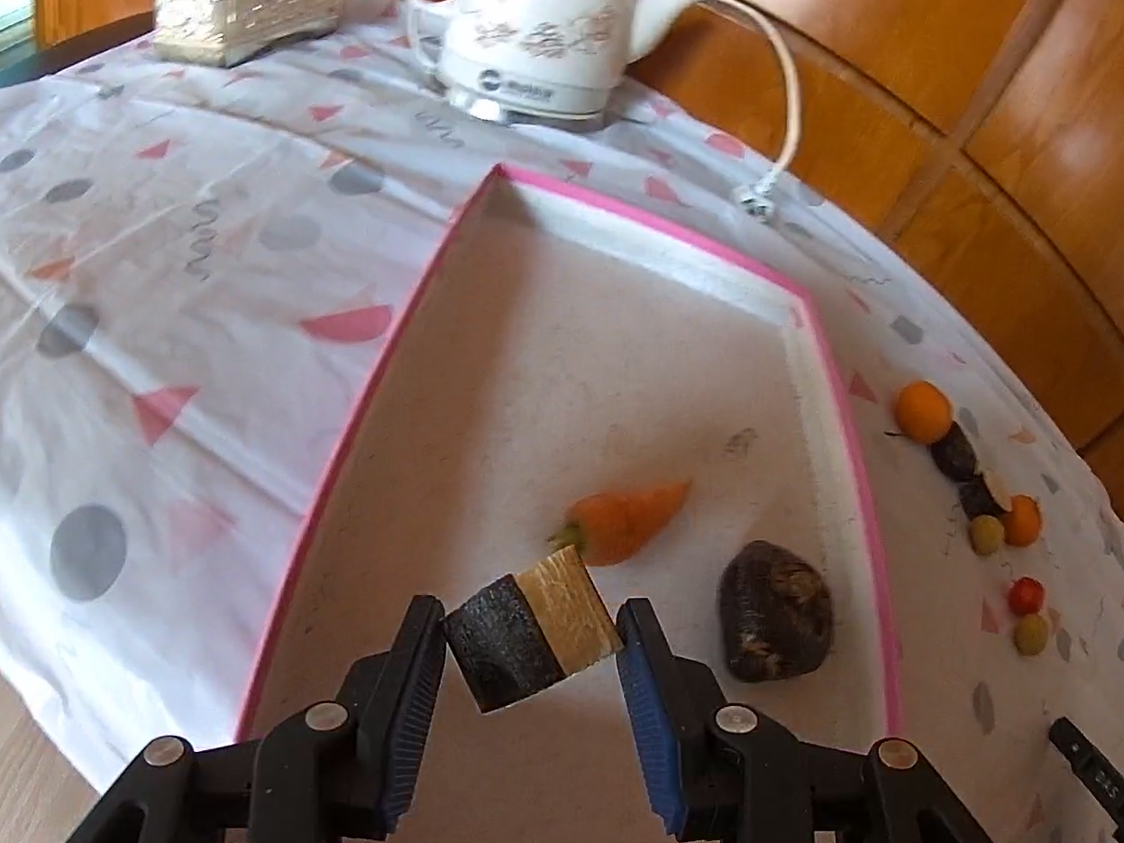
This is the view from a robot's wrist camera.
Q1. Estimate depth: the bench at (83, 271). (in millimeters) Answer in a sentence.
A1. The bench has a depth from the camera of 181 mm.

Q2. What's farther from the viewpoint: the white ceramic kettle or the small orange carrot? Answer in a sentence.
A2. Between the white ceramic kettle and the small orange carrot, the object deeper in the scene is the white ceramic kettle.

Q3. What gripper opening do I need for the small orange carrot in millimeters? Answer in a sentence.
A3. To fit around the small orange carrot, the fingers should spread 21 mm.

Q4. From this vantage point, how far off is the dark lumpy round fruit in millimeters? Answer in a sentence.
A4. The dark lumpy round fruit has a depth from the camera of 151 mm.

Q5. From the camera, how far is the shallow pink-rimmed tray in millimeters? Answer in a sentence.
A5. The shallow pink-rimmed tray has a depth from the camera of 152 mm.

